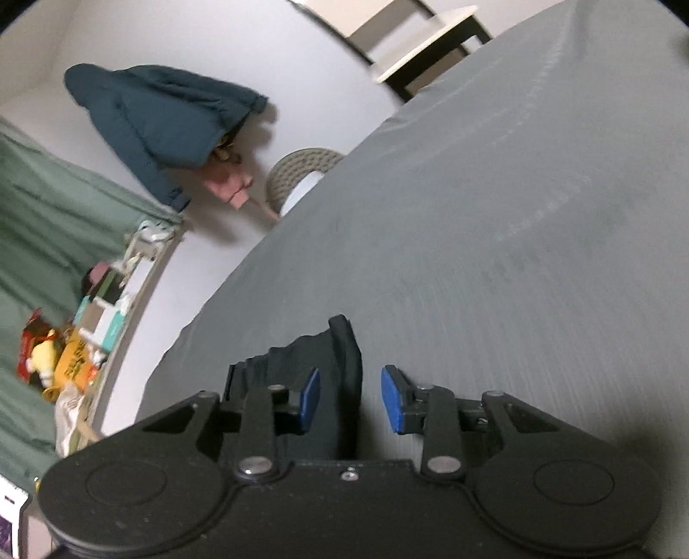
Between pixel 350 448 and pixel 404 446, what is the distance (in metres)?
0.03

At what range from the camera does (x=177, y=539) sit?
38mm

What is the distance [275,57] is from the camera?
3.500 feet

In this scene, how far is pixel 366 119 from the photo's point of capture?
131.8 centimetres

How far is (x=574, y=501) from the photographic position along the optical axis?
42 mm

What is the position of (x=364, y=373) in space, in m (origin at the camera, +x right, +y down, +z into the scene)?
(0.008, 0.039, 0.162)

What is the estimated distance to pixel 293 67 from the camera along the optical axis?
3.638ft

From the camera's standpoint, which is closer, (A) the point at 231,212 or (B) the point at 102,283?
(B) the point at 102,283

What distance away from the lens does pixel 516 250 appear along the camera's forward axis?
12.9 cm

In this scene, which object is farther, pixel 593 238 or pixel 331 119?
pixel 331 119

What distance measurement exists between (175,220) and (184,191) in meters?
0.20

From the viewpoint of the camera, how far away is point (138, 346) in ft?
2.97

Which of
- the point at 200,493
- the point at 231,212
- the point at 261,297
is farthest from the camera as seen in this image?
the point at 231,212

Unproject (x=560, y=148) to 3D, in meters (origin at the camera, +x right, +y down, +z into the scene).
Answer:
(0.110, -0.078, 0.126)

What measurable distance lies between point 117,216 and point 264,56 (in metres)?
0.95

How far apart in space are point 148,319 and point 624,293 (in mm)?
1220

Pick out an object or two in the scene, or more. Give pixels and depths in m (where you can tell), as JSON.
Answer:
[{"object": "dark teal garment", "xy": [164, 125], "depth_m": 0.943}, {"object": "woven basket", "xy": [302, 172]}]

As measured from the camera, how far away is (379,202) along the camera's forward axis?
249 millimetres
